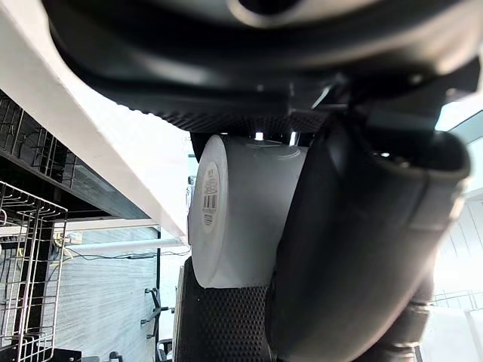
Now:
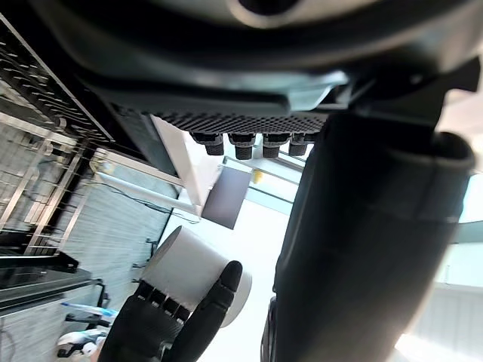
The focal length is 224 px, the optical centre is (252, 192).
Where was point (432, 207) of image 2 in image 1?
on the gripper
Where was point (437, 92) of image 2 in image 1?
on the gripper
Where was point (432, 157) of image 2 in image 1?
on the gripper
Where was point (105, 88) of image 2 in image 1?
on the gripper
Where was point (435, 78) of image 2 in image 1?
on the gripper
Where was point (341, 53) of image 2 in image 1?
on the gripper
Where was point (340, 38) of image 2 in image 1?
on the gripper
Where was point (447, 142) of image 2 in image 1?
on the gripper
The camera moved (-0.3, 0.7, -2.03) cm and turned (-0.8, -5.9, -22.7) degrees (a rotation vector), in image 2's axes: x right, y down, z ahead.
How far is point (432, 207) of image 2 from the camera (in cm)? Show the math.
In image 1: it moves with the camera, so can't triangulate
Depth ≈ 4.6 cm
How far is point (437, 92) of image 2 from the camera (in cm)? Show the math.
In image 1: it moves with the camera, so can't triangulate
Depth ≈ 4.7 cm
